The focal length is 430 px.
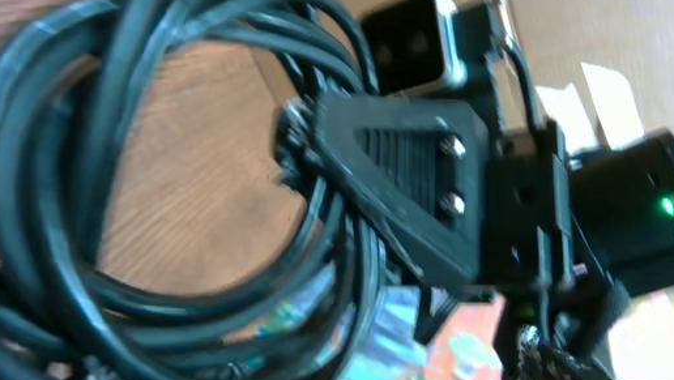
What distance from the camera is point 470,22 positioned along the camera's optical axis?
0.184 metres

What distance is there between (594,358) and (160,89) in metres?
0.601

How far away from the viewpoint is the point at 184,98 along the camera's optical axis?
0.649 metres

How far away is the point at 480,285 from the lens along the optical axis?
5.64 inches

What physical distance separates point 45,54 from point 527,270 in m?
0.137

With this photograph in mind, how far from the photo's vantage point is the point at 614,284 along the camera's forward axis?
0.656 ft

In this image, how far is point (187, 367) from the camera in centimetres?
8.0

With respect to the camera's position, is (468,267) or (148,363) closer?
(148,363)

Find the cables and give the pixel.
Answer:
[77, 231]

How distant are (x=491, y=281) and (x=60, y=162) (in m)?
0.126

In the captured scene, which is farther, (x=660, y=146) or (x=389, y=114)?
(x=660, y=146)

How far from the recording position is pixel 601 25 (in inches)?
23.67

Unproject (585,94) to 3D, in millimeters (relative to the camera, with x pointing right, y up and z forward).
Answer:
(388, 149, 648)

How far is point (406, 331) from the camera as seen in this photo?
3.380ft

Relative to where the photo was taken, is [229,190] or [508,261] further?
[229,190]

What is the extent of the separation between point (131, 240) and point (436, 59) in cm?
46.3

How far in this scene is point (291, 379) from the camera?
0.093 metres

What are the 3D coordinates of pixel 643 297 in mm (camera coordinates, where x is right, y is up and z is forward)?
(151, -53, 199)
